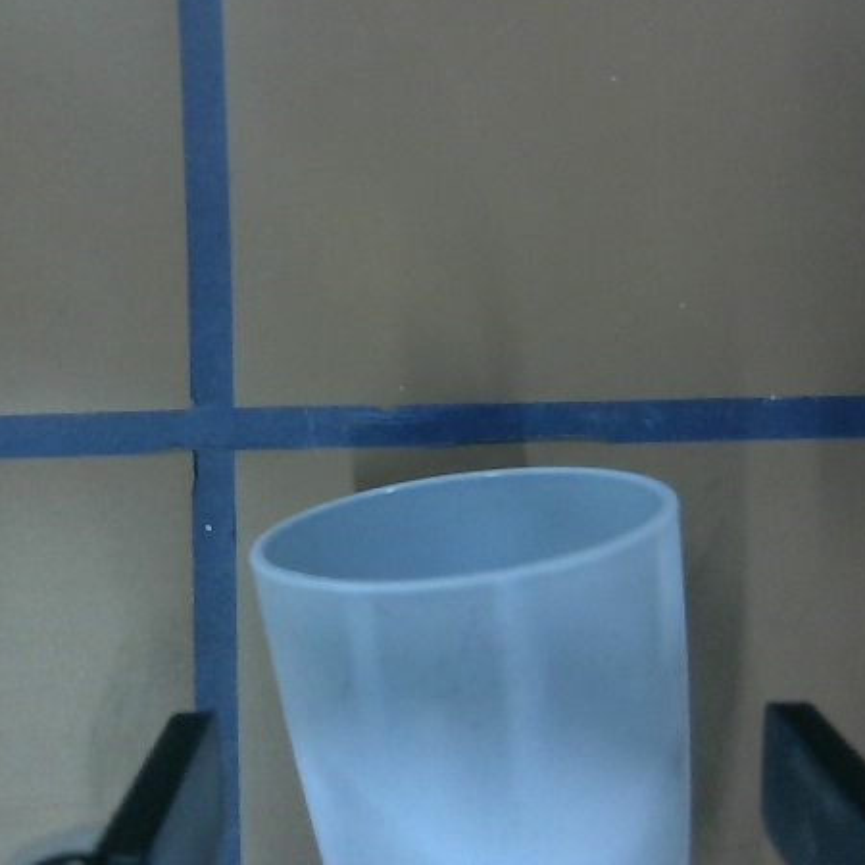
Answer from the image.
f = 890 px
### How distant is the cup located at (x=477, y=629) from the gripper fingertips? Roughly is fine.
2 centimeters

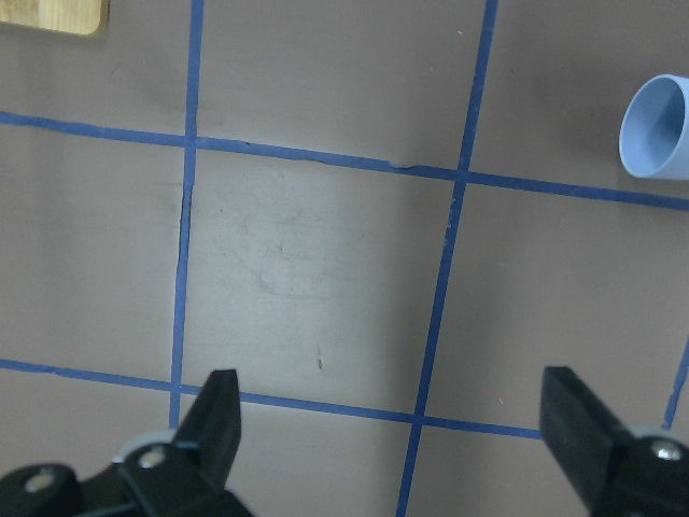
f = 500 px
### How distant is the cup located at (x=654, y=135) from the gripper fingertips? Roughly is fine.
38 centimeters

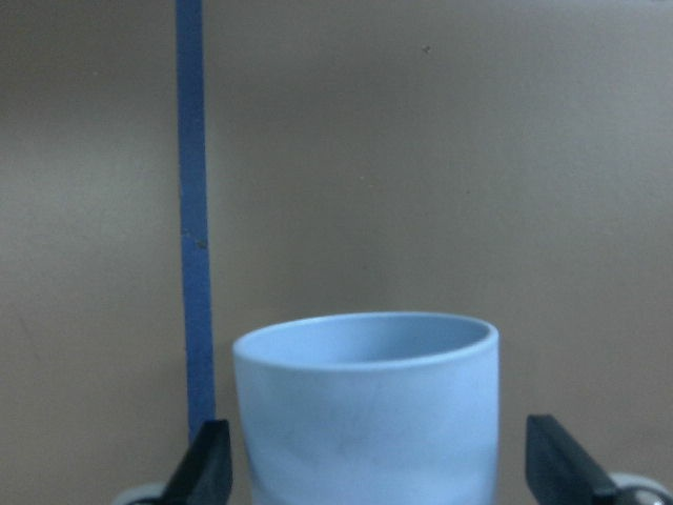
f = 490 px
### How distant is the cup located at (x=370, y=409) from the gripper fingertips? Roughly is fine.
3 centimeters

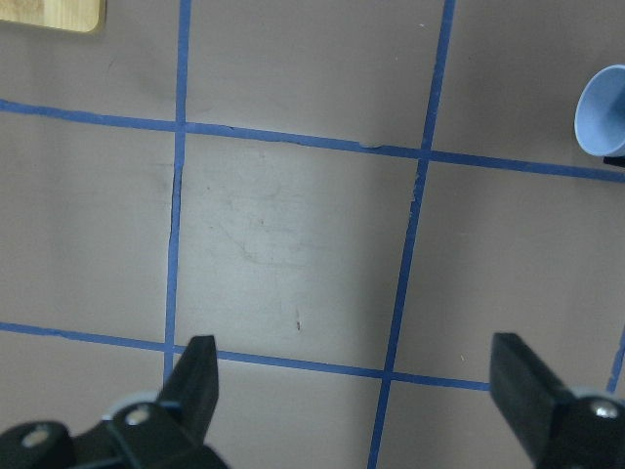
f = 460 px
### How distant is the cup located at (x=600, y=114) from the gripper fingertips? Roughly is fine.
38 centimeters

